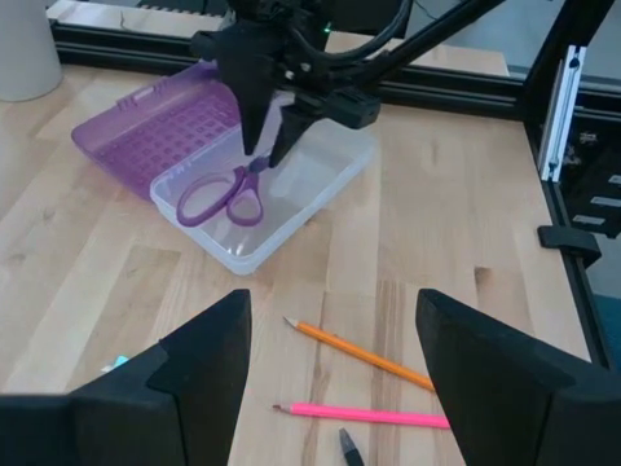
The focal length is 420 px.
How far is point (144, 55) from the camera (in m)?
0.582
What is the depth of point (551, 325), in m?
0.369
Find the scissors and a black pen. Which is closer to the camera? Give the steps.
Scissors: at (233, 185), depth ~ 44.0 cm
Black pen: at (348, 447), depth ~ 30.0 cm
Depths: 30.0 < 44.0
Answer: black pen
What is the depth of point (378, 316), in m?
0.370
